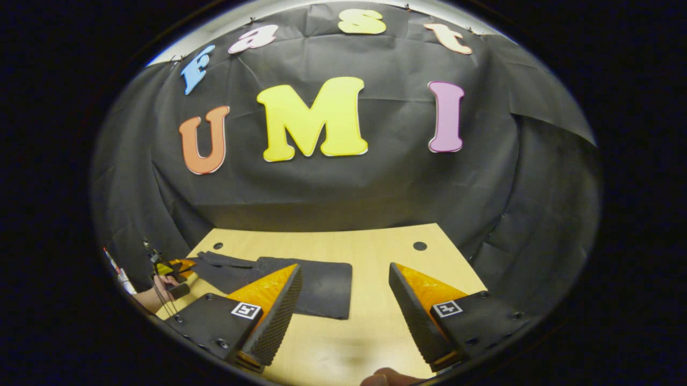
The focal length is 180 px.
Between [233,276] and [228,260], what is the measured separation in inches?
3.98

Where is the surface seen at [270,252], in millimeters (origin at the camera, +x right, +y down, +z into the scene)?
(-277, 233, 567)

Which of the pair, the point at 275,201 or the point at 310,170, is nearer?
the point at 310,170

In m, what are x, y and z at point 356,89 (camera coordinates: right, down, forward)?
(0.035, -0.361, 0.413)

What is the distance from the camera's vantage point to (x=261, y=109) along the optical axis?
430 mm

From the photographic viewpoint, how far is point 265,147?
1.609 ft

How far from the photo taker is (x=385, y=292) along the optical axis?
15.46 inches

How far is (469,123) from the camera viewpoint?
44.5 centimetres

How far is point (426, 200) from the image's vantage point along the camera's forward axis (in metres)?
0.61

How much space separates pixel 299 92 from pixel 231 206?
552 millimetres

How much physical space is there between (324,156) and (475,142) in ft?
1.87

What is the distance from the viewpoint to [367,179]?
1.780ft

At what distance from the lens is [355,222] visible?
2.163 ft

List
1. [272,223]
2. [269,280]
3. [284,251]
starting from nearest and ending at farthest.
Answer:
[269,280] → [284,251] → [272,223]

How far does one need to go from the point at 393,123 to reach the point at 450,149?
9.17 inches

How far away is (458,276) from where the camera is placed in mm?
392

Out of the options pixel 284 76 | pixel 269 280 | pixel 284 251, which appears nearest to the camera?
pixel 269 280

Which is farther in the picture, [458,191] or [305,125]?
[458,191]

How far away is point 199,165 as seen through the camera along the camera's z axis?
0.50 meters

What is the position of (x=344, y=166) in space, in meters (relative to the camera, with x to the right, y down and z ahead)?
(0.000, -0.109, 0.521)

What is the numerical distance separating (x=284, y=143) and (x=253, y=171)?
16.1 cm

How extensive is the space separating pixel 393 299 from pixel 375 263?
16.2 centimetres

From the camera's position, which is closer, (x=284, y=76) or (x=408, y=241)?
(x=284, y=76)
